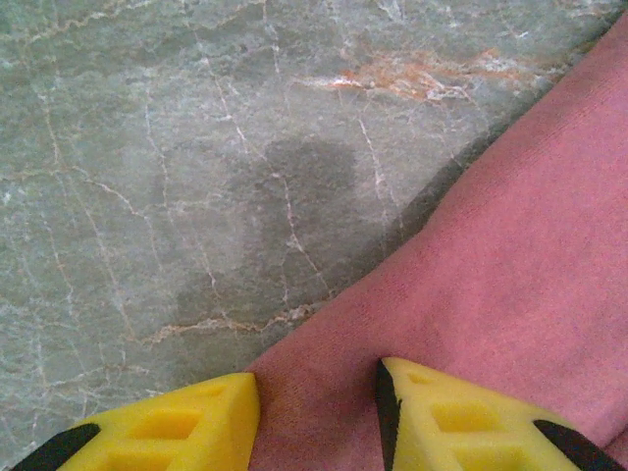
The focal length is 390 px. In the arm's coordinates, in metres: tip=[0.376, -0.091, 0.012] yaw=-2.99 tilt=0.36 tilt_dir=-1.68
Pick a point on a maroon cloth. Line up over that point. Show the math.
Maroon cloth: at (504, 296)
Where the gripper would land: (314, 379)
Error right in the image ≈ 0.046 m
Error up in the image ≈ 0.019 m
Image right, in the arm's axes = (cos(yaw), sin(yaw)) = (cos(-2.99), sin(-2.99)) = (-0.989, -0.151)
Image up, in the arm's axes = (-sin(yaw), cos(yaw)) = (0.151, -0.989)
Move = error right × image right + error up × image up = 0.046 × (-0.989, -0.151) + 0.019 × (0.151, -0.989) = (-0.043, -0.026) m
Target = tip + move = (0.376, -0.091) + (-0.043, -0.026) = (0.333, -0.117) m
Length of the move = √((-0.043)² + (-0.026)²) = 0.050 m
Lined up before the move (within 0.02 m)? 0.050 ≥ 0.02, so no
